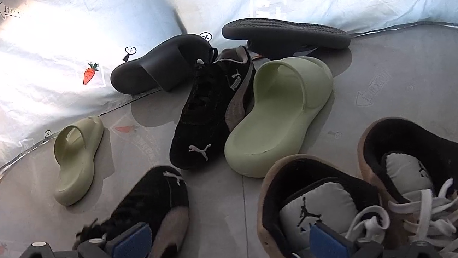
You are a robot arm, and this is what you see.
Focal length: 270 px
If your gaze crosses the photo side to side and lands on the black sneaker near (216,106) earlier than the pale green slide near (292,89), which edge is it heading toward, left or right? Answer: Right.
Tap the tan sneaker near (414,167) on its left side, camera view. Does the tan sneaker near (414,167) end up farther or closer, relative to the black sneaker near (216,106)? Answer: Farther.
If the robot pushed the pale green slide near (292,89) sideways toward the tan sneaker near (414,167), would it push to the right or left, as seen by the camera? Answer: Right.
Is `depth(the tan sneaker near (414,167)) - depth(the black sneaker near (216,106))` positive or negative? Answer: Negative.
